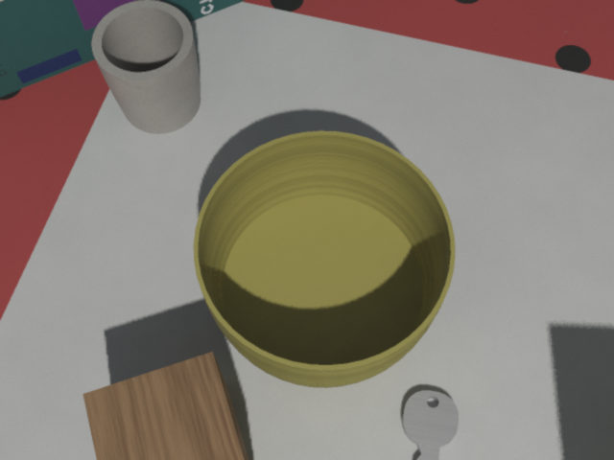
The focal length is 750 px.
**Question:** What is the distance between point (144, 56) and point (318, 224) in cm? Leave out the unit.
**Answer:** 10.0

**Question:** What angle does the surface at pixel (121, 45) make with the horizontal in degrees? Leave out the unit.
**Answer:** 87

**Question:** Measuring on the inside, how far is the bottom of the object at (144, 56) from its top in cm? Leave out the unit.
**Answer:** 3.4

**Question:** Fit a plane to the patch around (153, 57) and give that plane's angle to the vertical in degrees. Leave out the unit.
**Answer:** 5

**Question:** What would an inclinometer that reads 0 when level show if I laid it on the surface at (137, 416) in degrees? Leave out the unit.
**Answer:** 0

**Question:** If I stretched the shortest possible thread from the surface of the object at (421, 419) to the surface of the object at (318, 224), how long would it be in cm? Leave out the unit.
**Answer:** 1.2

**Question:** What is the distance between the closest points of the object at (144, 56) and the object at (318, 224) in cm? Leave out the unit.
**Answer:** 4.5

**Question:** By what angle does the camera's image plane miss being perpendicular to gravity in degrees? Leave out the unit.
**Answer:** 25

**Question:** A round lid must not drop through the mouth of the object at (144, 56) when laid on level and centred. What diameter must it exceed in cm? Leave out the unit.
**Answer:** 3.0

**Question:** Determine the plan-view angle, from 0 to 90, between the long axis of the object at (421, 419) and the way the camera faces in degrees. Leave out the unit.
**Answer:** 11

